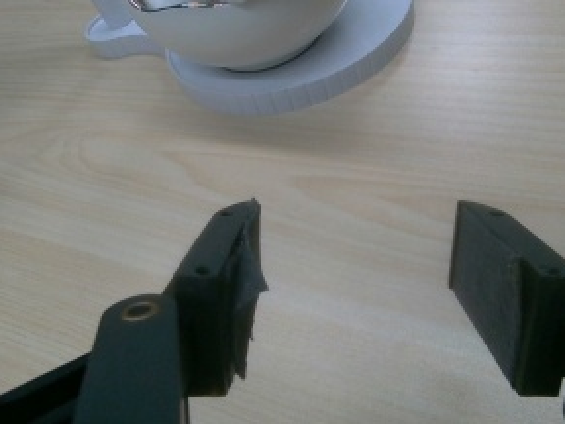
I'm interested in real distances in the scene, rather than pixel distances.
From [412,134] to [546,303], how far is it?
149 millimetres

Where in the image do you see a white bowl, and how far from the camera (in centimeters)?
(236, 28), 20.2 centimeters

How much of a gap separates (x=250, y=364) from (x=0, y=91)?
1.058 ft

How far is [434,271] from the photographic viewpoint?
6.42 inches

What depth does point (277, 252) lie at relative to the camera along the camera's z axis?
0.622 ft

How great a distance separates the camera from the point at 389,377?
14.7 centimetres

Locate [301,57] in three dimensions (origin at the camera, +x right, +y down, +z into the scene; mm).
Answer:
(11, -88, 243)

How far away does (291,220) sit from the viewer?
19.7cm

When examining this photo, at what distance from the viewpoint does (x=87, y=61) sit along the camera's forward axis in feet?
1.125

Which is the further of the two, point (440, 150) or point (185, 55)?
point (185, 55)

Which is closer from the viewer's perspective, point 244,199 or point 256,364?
point 256,364

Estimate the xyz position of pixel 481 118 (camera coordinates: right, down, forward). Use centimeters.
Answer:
(9.7, -4.5, 19.9)

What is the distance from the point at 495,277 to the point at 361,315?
3.37 inches

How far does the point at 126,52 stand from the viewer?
1.081 feet

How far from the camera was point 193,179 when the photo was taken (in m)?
0.232

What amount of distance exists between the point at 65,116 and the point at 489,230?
0.984ft

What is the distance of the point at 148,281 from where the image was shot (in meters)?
0.201

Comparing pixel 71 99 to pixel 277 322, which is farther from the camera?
pixel 71 99
